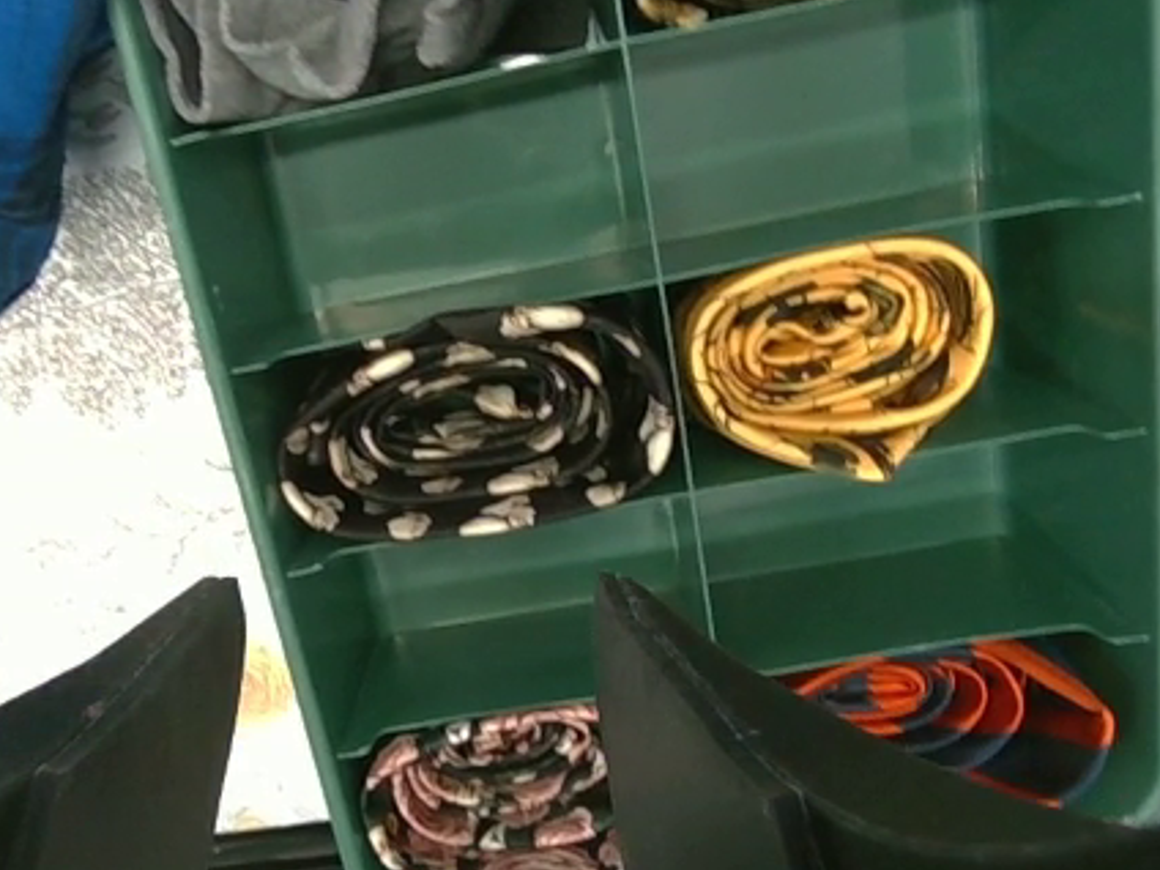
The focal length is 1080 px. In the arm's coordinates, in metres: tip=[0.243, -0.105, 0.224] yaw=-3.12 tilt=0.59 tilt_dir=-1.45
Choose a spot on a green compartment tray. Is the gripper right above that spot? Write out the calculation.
Green compartment tray: pixel (986, 108)
Going straight down, the gripper lands at: (460, 366)
Error right in the image ≈ 0.153 m
Error up in the image ≈ 0.072 m
Image right, in the arm's axes = (cos(yaw), sin(yaw)) = (cos(-3.12), sin(-3.12)) = (-1.000, -0.022)
Image up, in the arm's axes = (-sin(yaw), cos(yaw)) = (0.022, -1.000)
Move = error right × image right + error up × image up = 0.153 × (-1.000, -0.022) + 0.072 × (0.022, -1.000) = (-0.151, -0.075) m
Target = tip + move = (0.243, -0.105) + (-0.151, -0.075) = (0.092, -0.180) m
Length of the move = √((-0.151)² + (-0.075)²) = 0.169 m
Lined up (within 0.02 m)? 0.169 ≥ 0.02, so no
